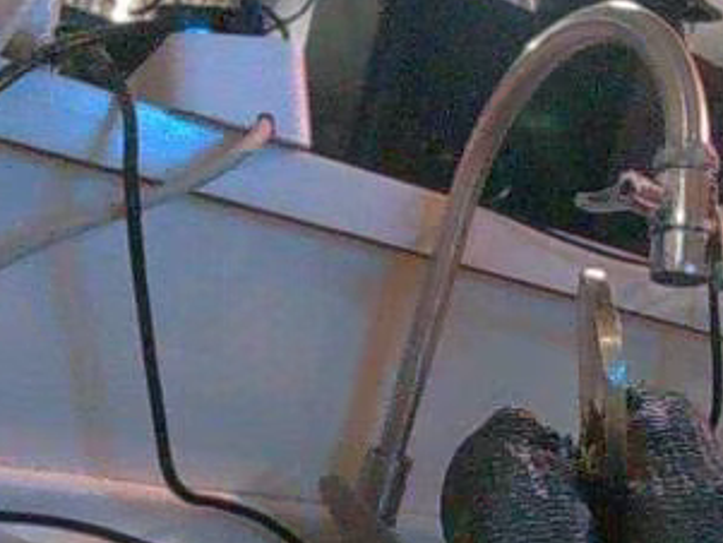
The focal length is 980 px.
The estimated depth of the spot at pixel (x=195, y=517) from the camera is 51.9 centimeters.
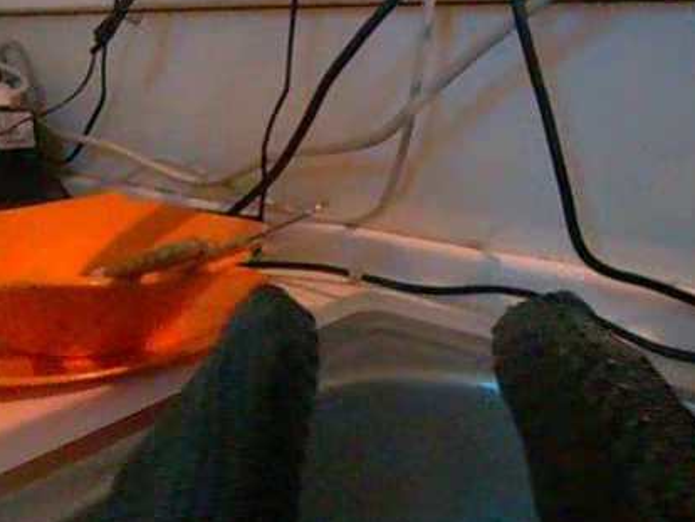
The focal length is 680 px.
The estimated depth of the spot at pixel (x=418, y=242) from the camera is 46.2 centimeters.
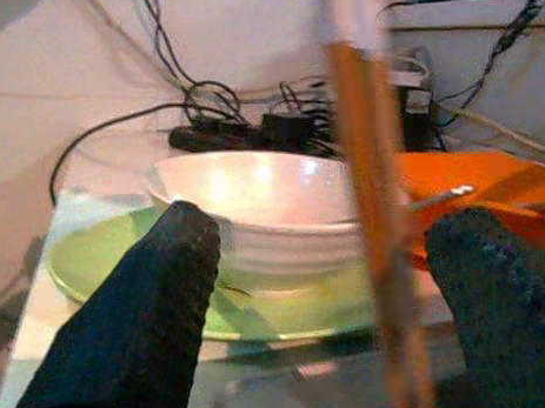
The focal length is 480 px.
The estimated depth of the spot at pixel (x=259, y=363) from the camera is 22.5 centimeters.
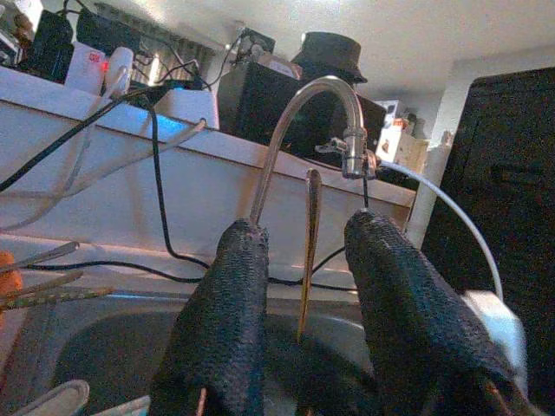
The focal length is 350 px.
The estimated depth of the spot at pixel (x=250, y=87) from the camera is 61.4 centimeters.
